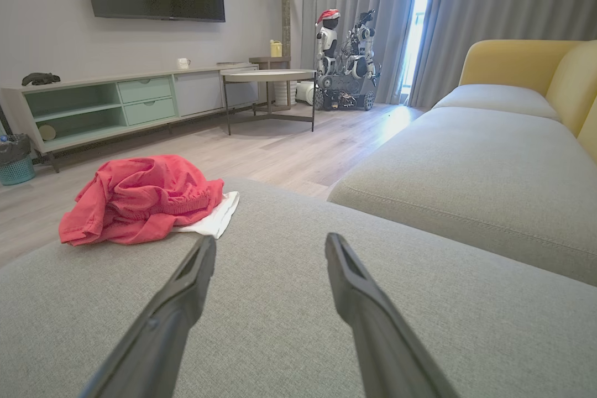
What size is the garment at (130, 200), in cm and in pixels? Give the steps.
Actual span: about 21.1 cm
Edge pixels: (75, 206), (221, 192)
Span in pixels = sqrt((221 - 75)^2 + (206 - 192)^2) = 147 px
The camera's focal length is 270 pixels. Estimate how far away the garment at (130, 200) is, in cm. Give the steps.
Distance = focal length * actual span / span in pixels = 270 * 21.1 / 147 = 38.8 cm
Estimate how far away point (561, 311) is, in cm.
24.9
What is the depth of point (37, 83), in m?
1.548
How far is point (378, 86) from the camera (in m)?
3.322
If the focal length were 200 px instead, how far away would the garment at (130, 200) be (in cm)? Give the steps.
Distance = focal length * actual span / span in pixels = 200 * 21.1 / 147 = 28.7 cm
